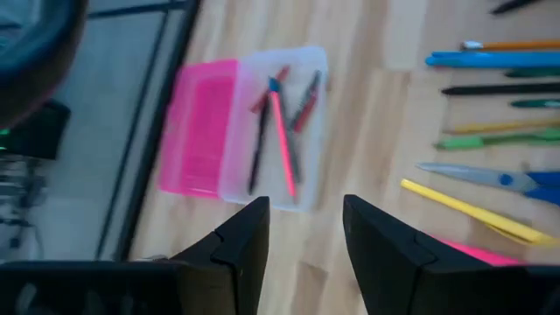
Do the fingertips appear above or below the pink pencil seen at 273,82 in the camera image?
below
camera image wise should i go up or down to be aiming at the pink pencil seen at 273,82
up
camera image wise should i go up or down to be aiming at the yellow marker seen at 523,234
down
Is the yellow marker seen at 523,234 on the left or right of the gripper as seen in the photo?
right
